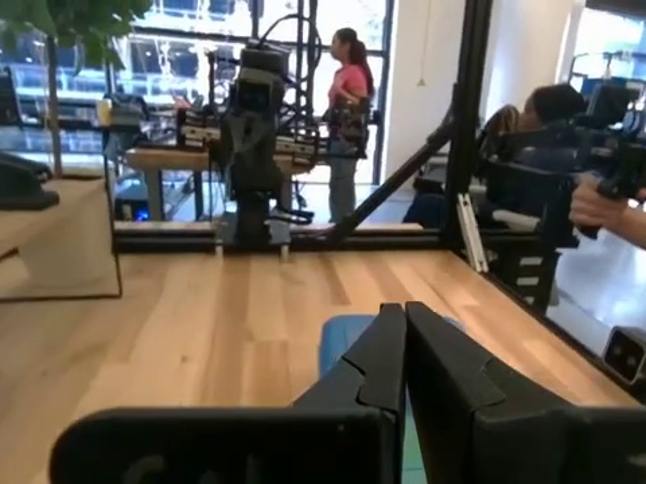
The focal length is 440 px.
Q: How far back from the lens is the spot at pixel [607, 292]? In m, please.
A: 2.848
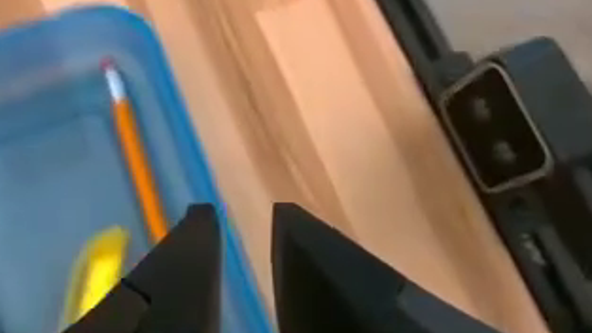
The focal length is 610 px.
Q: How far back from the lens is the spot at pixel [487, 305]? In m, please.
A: 0.258
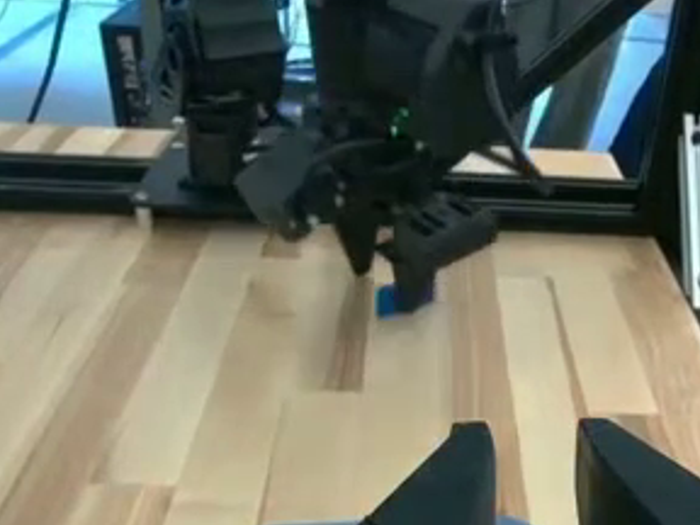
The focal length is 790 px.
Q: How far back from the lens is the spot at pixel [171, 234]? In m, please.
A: 0.649
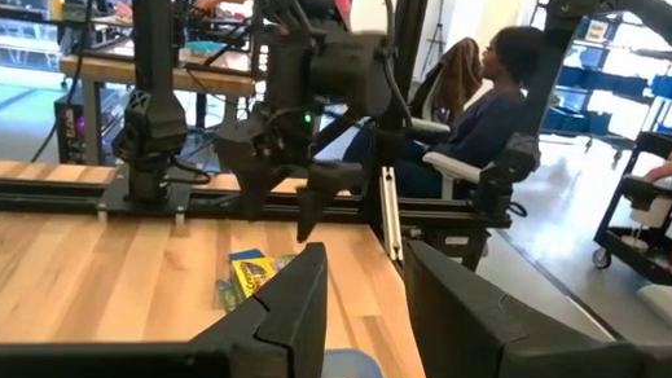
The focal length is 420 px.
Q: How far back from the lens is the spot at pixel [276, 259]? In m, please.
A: 0.534
